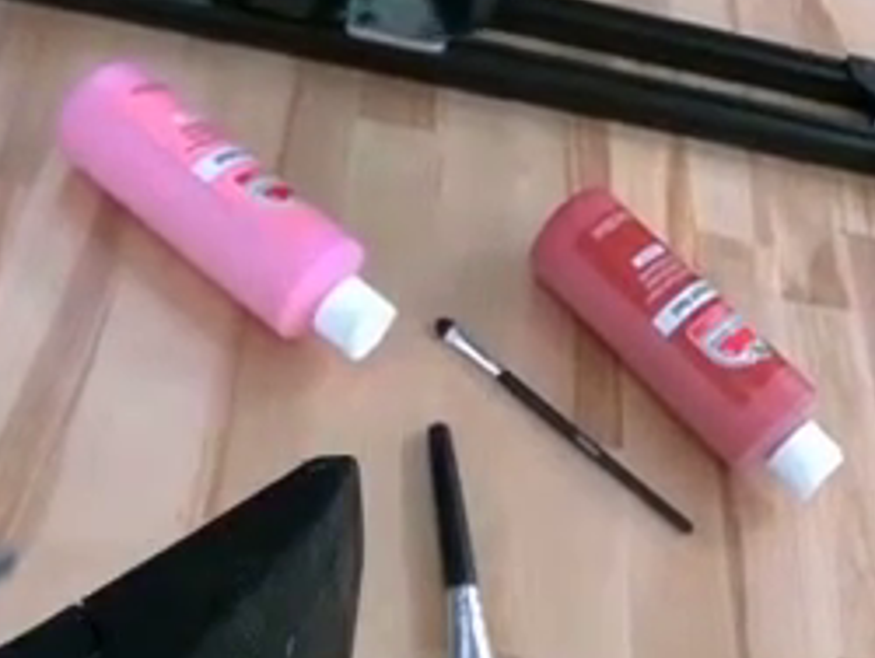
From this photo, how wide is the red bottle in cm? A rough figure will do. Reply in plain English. About 5 cm, judging by the image.
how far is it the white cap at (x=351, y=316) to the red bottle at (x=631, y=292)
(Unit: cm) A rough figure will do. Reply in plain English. I get 12 cm.
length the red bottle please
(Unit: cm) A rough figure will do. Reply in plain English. Maybe 16 cm.
